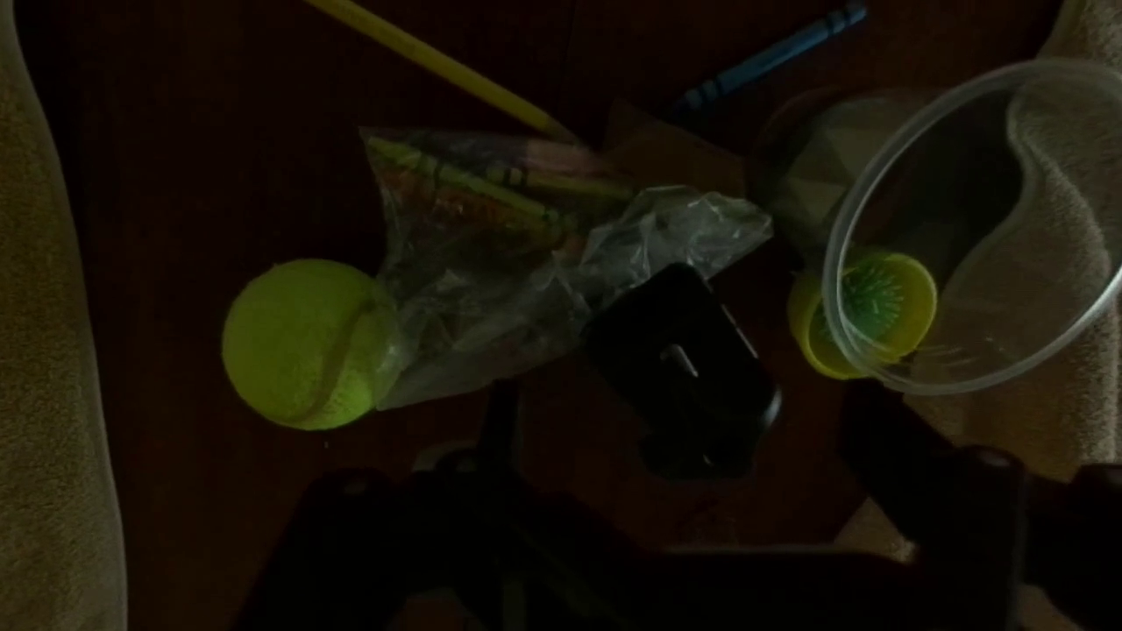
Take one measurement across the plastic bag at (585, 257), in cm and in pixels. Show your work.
Actual size ≈ 12.9 cm
Edge pixels: (382, 269), (755, 247)
Size in pixels = √((755 - 382)² + (269 - 247)²) = 374 px
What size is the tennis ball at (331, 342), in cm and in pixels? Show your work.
Actual size ≈ 6.0 cm
Edge pixels: (221, 353), (398, 336)
Size in pixels = √((398 - 221)² + (353 - 336)²) = 178 px
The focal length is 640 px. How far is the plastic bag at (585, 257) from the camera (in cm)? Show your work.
Depth = focal length · actual size / size in pixels = 640 · 12.9 / 374 = 22.1 cm
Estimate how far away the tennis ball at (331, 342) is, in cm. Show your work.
Depth = focal length · actual size / size in pixels = 640 · 6.0 / 178 = 21.6 cm
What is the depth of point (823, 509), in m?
0.374
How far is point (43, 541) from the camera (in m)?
0.302
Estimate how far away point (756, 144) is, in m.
0.264
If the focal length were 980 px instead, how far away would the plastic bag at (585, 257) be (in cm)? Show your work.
Depth = focal length · actual size / size in pixels = 980 · 12.9 / 374 = 33.8 cm
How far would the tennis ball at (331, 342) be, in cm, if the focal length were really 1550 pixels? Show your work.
Depth = focal length · actual size / size in pixels = 1550 · 6.0 / 178 = 52.2 cm
